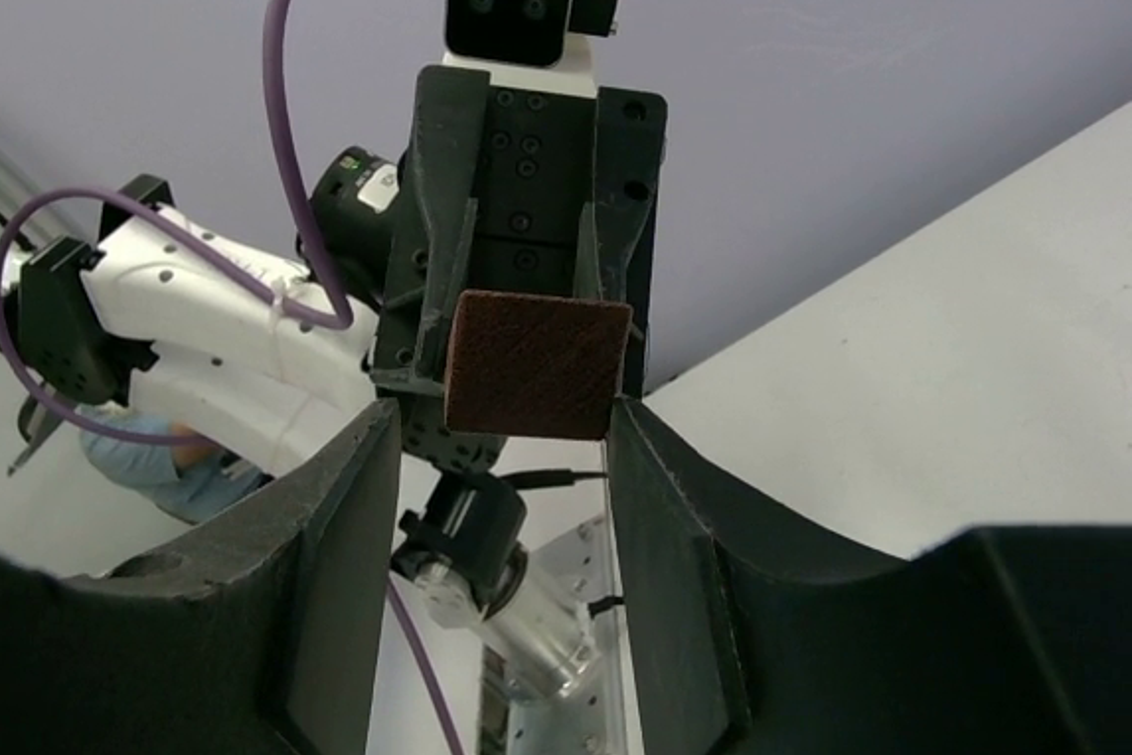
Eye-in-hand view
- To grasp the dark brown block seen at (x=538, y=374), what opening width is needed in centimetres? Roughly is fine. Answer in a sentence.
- It's about 3 centimetres across.
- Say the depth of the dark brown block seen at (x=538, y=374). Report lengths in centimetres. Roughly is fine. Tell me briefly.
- 14 centimetres from the camera.
